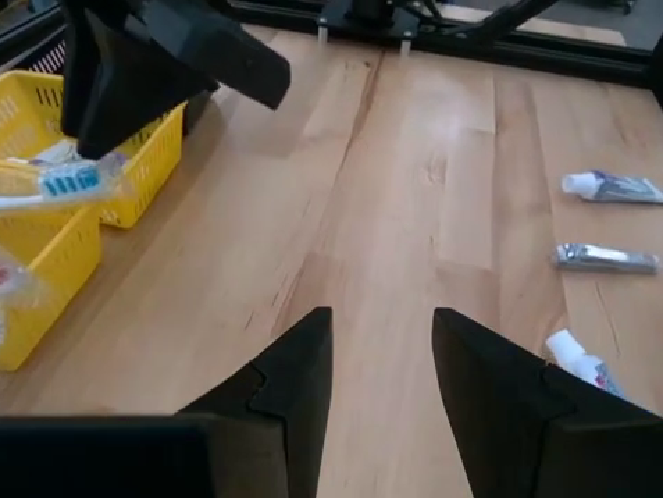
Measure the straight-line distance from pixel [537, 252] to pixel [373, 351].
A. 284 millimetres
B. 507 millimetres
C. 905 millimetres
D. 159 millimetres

D

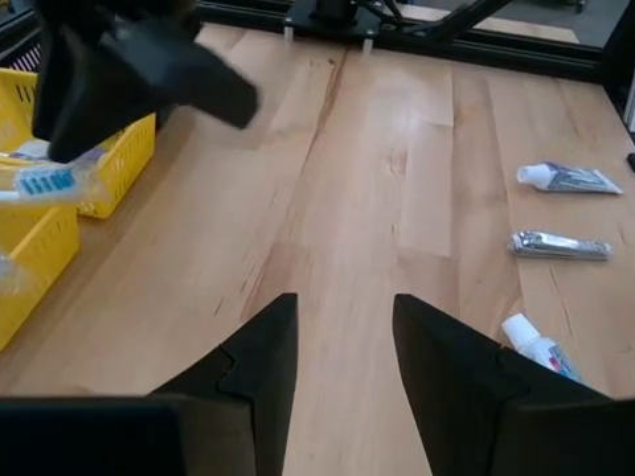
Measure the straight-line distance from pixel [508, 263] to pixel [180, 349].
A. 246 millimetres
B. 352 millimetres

A

